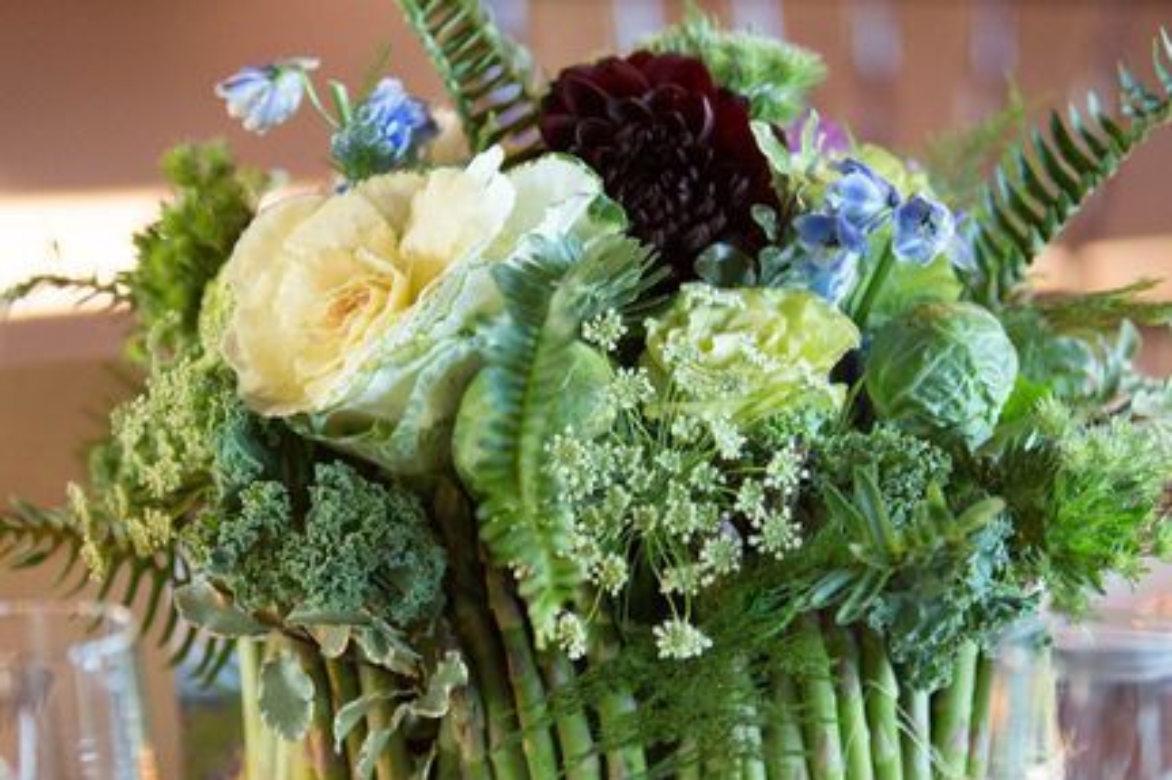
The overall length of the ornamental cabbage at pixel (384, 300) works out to 0.10 m.
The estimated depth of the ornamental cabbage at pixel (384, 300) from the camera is 1.22 m.
